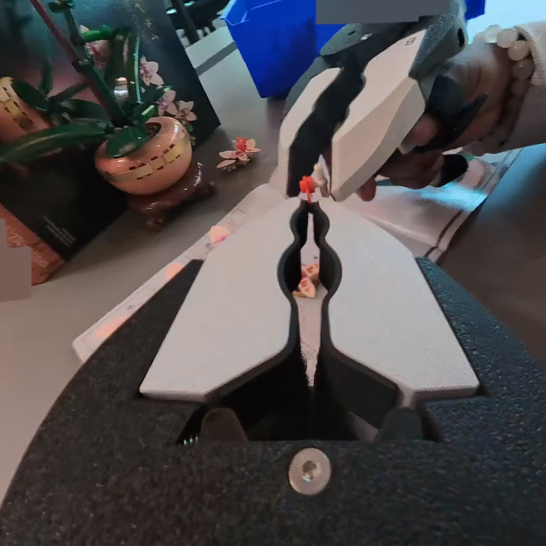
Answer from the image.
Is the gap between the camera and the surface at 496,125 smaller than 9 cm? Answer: no
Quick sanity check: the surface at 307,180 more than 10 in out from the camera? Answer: no
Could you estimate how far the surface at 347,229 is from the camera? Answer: It's about 10.4 cm away.
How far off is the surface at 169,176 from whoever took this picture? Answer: Approximately 30.4 cm.
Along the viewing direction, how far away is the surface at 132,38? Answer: Maybe 30.2 cm.
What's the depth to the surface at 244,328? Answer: I'd estimate 7.9 cm.
